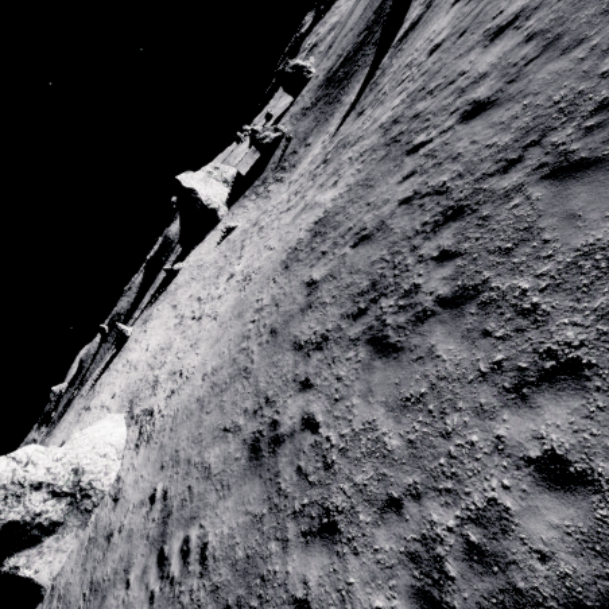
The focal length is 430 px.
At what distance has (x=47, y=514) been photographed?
55.5 feet

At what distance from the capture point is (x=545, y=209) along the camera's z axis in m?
6.16

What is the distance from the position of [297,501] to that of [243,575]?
1671 millimetres

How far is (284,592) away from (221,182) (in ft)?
175

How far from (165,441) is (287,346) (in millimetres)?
7335

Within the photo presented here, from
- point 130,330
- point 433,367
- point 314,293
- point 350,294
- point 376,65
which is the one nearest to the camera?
point 433,367

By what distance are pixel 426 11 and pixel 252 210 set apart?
26984 mm

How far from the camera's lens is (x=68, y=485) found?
694 inches

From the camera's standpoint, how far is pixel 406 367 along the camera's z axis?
719 cm

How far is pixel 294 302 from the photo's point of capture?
1328 centimetres

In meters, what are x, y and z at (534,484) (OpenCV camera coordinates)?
(2.31, 1.77, 4.62)

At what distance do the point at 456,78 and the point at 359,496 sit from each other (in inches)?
436

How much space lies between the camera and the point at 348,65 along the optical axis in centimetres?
4243

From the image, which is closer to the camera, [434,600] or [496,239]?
[434,600]

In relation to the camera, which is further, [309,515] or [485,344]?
[309,515]

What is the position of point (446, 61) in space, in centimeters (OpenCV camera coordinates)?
(464, -795, 1324)

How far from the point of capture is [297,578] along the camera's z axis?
6.96 metres

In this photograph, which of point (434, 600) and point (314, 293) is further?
point (314, 293)

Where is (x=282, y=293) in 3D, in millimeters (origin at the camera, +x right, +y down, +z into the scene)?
(-768, -484, 15012)

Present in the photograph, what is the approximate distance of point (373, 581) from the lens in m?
5.75

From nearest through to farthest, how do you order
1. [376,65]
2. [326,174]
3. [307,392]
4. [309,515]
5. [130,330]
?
[309,515]
[307,392]
[326,174]
[376,65]
[130,330]

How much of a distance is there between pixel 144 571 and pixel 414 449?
354 inches

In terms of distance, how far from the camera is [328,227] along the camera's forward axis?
14785 millimetres
